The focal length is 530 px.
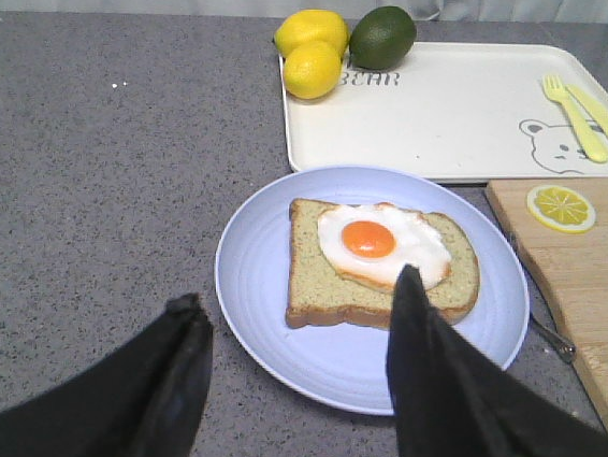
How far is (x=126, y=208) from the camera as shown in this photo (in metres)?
0.450

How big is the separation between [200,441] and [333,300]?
12.2 cm

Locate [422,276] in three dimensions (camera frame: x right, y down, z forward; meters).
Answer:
(0.084, 0.034, 0.372)

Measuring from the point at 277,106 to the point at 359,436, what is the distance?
0.361 meters

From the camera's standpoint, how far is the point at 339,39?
593mm

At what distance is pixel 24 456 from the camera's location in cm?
6.3

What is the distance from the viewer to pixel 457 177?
487mm

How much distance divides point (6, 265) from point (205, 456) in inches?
8.47

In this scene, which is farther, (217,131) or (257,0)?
(257,0)

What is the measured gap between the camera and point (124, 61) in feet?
2.030

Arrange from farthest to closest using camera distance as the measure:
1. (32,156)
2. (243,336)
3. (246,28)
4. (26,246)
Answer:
(246,28) → (32,156) → (26,246) → (243,336)

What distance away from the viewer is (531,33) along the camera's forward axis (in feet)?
2.433

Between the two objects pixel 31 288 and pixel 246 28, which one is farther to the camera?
pixel 246 28

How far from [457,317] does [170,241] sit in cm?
22.9

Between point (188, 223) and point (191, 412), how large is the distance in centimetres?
34.8

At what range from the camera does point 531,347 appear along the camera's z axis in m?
0.381

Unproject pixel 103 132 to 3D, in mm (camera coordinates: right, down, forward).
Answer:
(-197, -94, 521)

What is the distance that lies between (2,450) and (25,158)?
1.593 ft

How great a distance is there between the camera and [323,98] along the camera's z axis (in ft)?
1.924

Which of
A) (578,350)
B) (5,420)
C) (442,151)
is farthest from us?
(442,151)

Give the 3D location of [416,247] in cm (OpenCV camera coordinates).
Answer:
(8.4, 1.4, 39.1)

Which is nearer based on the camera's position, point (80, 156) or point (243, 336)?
point (243, 336)

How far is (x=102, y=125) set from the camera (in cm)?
52.9
